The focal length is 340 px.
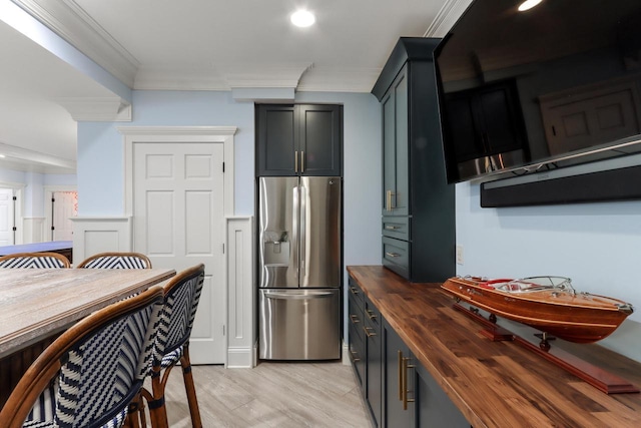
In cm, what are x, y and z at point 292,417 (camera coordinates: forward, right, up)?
(211, -17, -127)

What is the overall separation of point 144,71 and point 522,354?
3169 mm

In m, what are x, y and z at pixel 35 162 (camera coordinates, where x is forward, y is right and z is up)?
(6.61, -5.58, 1.00)

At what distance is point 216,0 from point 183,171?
4.70ft

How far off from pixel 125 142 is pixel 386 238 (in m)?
2.33

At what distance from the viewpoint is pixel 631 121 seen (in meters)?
0.79

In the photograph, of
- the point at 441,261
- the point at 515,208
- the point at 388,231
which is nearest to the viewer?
the point at 515,208

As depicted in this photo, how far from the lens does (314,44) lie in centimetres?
241

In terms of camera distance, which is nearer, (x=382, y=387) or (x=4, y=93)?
(x=382, y=387)

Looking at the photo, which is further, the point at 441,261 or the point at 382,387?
the point at 441,261

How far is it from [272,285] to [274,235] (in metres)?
0.43

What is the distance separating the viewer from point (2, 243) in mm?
7617

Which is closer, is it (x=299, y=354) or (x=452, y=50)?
(x=452, y=50)

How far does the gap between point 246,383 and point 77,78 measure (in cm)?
253

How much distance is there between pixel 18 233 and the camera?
302 inches

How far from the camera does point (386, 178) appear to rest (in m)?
2.61

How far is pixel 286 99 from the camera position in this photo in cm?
287

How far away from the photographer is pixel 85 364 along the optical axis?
0.79 metres

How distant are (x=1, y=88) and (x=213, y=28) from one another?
1.92 meters

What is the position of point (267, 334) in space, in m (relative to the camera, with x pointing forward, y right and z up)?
(2.89, -0.45, -1.03)

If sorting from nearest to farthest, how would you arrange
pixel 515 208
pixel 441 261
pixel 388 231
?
pixel 515 208 < pixel 441 261 < pixel 388 231

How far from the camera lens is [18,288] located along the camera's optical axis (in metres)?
1.41

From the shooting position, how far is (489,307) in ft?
3.54
